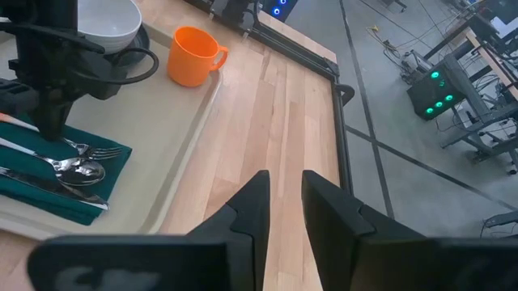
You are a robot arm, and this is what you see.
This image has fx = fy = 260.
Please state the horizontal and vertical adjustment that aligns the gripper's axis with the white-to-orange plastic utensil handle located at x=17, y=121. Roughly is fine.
34 cm to the left, 4 cm down
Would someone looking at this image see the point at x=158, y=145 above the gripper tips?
yep
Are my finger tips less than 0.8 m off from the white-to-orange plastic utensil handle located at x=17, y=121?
yep
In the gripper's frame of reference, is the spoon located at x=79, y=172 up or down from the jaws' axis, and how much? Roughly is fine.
10 cm down
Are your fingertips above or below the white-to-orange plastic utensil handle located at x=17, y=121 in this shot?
below
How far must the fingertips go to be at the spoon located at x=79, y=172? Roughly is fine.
35 cm
